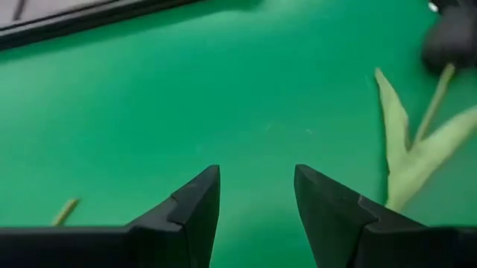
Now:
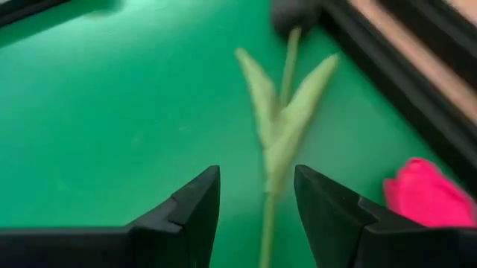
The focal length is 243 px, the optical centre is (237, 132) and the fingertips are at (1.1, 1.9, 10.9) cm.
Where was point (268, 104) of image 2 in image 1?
[404, 133]
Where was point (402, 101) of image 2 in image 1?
out of view
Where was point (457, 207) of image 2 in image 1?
out of view
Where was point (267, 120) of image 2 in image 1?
[402, 148]
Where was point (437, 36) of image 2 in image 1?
out of view
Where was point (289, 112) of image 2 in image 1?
[425, 147]
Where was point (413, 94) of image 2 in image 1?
out of view
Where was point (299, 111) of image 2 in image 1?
[437, 149]
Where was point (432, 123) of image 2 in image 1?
out of view
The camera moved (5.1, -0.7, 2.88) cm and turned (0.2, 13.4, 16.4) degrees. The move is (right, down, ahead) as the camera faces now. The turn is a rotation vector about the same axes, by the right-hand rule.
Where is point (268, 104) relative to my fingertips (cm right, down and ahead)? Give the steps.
In image 1: (404, 133)
Lens distortion: small
With the camera's turn undone = (404, 133) rotated by (-0.2, -13.4, -16.4) degrees = (326, 99)
Shift in x = 326 - 268 = 58 px
Pixels from centre = 326 - 237 = 89 px
Depth = (focal length * move right - pixels from centre * move ahead) / shift = (243 * 5.1 - 89 * 2.88) / 58 = (1239.3 - 256.32) / 58 = 982.98 / 58 = 16.9 cm
Right of the camera = (x - centre x) * depth / focal length = (268 - 237) * 16.9 / 243 = 2.2 cm
Down from the camera = (y - centre y) * depth / focal length = (104 - 132) * 16.9 / 243 = -1.9 cm
Offset = (right, down, depth) - fingertips = (2.2, -1.9, 16.9) - (1.1, 1.9, 10.9) = (1.1, -3.8, 6.0) cm
Between the fingers? no
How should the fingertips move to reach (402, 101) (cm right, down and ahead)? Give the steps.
In image 1: out of view, so can't triangulate
Depth by eye ~ 15.3 cm
Right of the camera = (x - centre x) * depth / focal length = (402 - 237) * 15.3 / 243 = 10.4 cm
Down from the camera = (y - centre y) * depth / focal length = (101 - 132) * 15.3 / 243 = -2.0 cm
Offset = (right, down, depth) - fingertips = (10.4, -2.0, 15.3) - (1.1, 1.9, 10.9) = (9.3, -3.9, 4.4) cm
Between the fingers? no
